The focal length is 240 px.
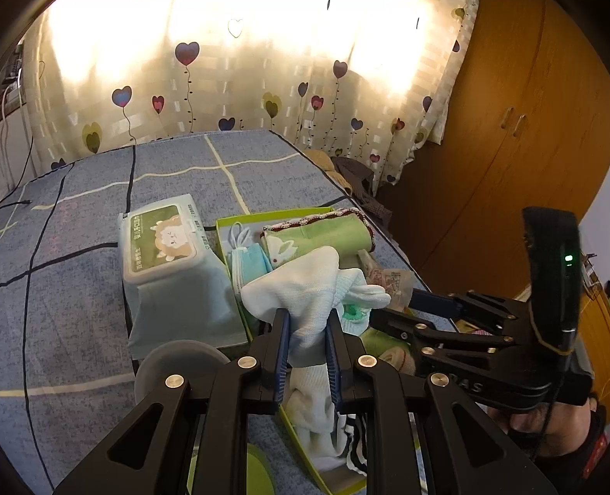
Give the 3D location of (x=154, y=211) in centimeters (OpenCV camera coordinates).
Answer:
(-14.0, -3.5, 19.0)

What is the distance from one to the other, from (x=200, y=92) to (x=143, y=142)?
0.19 meters

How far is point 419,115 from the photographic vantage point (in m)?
0.70

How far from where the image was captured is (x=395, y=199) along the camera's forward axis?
102.7 centimetres

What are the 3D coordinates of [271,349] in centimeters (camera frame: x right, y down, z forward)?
(-1.3, 3.9, 8.5)

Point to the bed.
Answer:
[73,212]

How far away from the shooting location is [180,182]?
32.9 centimetres

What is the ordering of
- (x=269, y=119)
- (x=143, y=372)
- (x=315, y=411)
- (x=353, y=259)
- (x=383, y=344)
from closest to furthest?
(x=143, y=372), (x=315, y=411), (x=383, y=344), (x=353, y=259), (x=269, y=119)

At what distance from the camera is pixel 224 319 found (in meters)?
0.16

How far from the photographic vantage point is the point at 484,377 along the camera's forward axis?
79 mm

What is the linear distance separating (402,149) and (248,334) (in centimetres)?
90.0

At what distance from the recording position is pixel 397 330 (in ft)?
0.48

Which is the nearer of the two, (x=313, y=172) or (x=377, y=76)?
(x=313, y=172)

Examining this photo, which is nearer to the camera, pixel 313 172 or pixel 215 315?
pixel 215 315

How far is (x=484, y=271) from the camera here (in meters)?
0.74

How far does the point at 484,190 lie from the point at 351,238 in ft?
2.57

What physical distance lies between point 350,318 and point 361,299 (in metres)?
0.01

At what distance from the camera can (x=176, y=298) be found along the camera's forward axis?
0.14 metres
